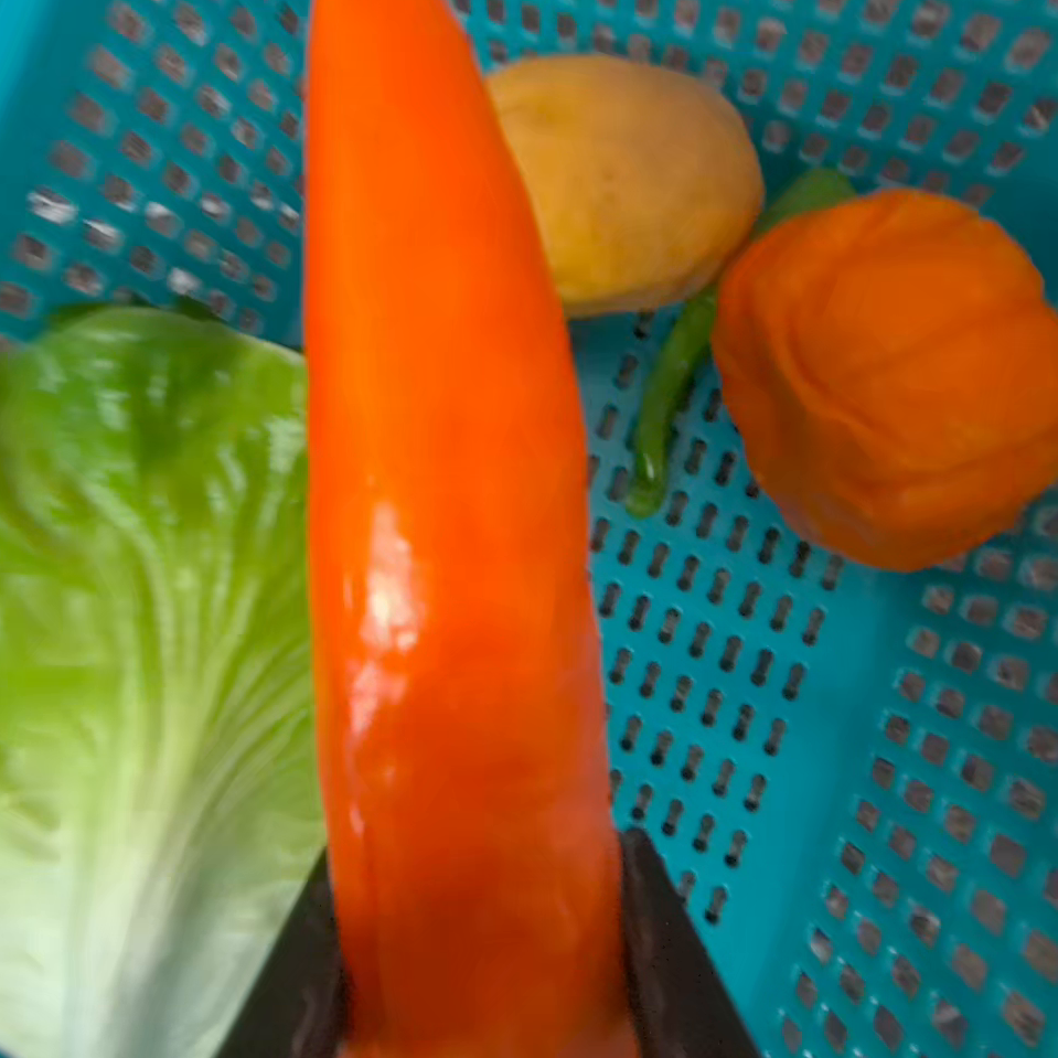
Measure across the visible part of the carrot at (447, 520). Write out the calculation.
Physical size ≈ 2.7 cm
Edge pixels: (310, 528), (587, 513)
Size in the image = √((587 − 310)² + (528 − 513)²) = 277 px
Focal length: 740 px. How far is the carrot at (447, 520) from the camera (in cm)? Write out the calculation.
Depth = focal length × physical size ÷ size in the image = 740 × 2.7 ÷ 277 = 7.2 cm
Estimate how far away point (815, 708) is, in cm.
20.4
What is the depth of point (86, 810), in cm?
13.7
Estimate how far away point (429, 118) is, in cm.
6.9
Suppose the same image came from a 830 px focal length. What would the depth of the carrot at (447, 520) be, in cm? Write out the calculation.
Depth = focal length × physical size ÷ size in the image = 830 × 2.7 ÷ 277 = 8.1 cm
